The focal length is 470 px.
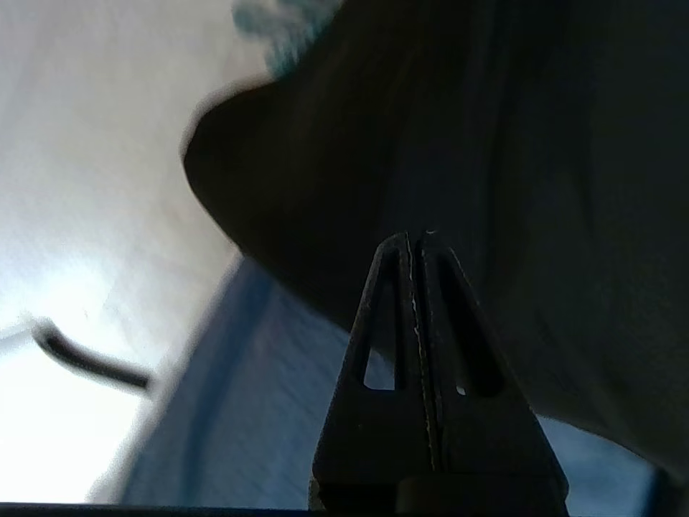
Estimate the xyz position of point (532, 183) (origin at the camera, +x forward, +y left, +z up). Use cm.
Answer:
(17.7, -7.2, 2.9)

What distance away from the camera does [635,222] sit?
17.2cm

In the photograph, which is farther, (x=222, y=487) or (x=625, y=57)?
(x=222, y=487)

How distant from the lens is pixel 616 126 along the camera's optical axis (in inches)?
6.46

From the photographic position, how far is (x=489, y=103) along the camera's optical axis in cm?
17.4

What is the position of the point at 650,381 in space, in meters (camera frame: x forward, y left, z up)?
(0.187, -0.128, -0.052)

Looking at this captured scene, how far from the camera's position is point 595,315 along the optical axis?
184mm

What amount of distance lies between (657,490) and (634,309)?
0.308ft

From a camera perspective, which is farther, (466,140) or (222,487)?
(222,487)

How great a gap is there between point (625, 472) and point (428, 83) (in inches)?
7.48

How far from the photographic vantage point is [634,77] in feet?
0.524

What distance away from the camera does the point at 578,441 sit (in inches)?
7.92

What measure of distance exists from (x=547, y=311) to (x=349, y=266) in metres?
0.083

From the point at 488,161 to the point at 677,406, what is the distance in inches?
5.22

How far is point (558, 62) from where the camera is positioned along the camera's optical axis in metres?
0.167

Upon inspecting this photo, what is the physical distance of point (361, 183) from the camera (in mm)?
193

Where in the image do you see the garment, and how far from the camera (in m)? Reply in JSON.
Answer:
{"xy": [558, 179], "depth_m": 0.175}

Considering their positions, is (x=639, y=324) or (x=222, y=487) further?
(x=222, y=487)
